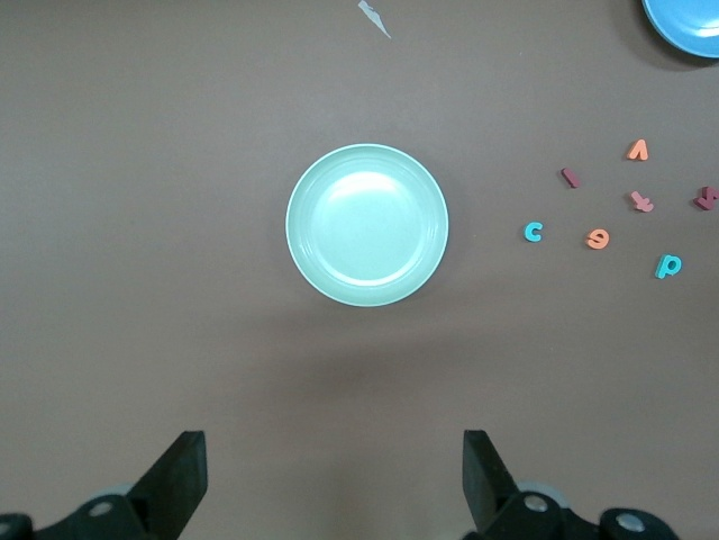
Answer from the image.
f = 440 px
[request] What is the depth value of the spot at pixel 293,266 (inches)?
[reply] 22.2 in.
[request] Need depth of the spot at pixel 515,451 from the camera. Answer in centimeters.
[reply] 60.4 cm.
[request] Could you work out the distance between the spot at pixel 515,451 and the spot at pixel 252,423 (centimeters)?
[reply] 36.8 cm.
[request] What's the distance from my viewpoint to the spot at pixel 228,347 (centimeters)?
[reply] 58.2 cm.
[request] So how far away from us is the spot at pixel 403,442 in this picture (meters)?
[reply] 0.603 m.
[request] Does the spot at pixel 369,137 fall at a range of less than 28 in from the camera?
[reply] Yes.
